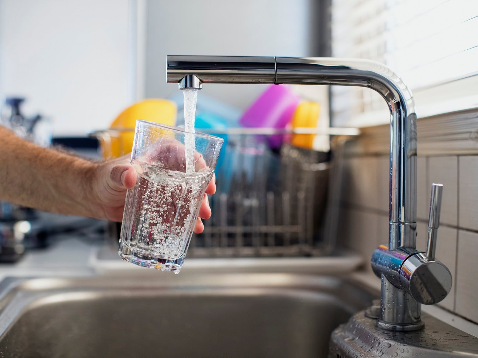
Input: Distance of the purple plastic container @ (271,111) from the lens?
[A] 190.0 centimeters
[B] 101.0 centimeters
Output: [B]
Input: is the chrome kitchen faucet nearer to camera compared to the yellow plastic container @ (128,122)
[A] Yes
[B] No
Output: [A]
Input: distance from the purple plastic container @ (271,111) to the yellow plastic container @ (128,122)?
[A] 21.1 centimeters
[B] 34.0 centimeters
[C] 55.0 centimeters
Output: [A]
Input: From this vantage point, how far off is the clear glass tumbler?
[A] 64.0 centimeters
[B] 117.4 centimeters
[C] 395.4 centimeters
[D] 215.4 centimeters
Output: [A]
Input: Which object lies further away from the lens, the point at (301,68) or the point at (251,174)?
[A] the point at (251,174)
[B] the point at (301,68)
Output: [A]
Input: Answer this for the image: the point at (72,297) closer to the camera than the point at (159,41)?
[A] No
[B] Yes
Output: [B]
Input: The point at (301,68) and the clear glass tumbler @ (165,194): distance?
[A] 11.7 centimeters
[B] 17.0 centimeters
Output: [B]
